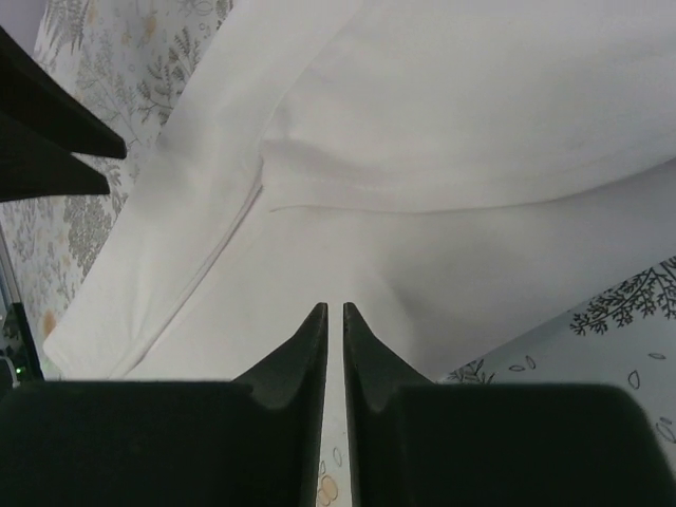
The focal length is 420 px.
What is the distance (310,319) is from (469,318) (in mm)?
64

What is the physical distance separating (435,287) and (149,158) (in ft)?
0.797

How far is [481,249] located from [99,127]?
21.2 centimetres

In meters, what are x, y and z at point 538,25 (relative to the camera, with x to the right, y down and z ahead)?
(0.069, -0.080, 0.141)

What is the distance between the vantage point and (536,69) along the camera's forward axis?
0.142 meters

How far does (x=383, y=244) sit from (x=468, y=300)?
0.044 metres

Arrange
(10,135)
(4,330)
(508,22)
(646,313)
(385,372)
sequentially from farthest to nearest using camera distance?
(4,330)
(10,135)
(508,22)
(646,313)
(385,372)

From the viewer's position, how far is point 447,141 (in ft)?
0.531

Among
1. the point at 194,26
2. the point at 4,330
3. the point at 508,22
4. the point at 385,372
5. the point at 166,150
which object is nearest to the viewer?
the point at 385,372

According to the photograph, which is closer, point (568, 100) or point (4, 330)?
point (568, 100)

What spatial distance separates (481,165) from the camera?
0.154 metres

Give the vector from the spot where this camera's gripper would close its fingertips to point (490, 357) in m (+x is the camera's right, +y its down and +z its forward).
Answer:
(0.058, 0.018, 0.004)

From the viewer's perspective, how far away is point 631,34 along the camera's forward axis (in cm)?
12.5

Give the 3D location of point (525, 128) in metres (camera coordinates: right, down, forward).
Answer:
(0.065, -0.045, 0.144)

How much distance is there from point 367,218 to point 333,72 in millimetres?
73

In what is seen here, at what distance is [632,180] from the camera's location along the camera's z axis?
125 millimetres

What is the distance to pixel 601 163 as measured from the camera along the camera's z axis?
0.427ft

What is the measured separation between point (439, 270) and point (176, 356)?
206 mm

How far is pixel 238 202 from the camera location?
243 mm

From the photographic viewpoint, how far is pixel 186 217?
0.907 ft

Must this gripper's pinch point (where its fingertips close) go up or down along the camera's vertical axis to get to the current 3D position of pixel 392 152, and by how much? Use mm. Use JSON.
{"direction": "up", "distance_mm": 64}

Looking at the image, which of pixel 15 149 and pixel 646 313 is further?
pixel 15 149

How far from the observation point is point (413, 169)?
171 mm

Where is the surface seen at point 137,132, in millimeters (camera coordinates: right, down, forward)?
(-155, -97, 318)

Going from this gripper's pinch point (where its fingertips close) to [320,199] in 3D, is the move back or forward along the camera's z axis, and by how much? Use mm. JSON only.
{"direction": "forward", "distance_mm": 53}

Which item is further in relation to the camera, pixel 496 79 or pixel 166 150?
pixel 166 150

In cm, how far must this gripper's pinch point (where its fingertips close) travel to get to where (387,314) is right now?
3.9
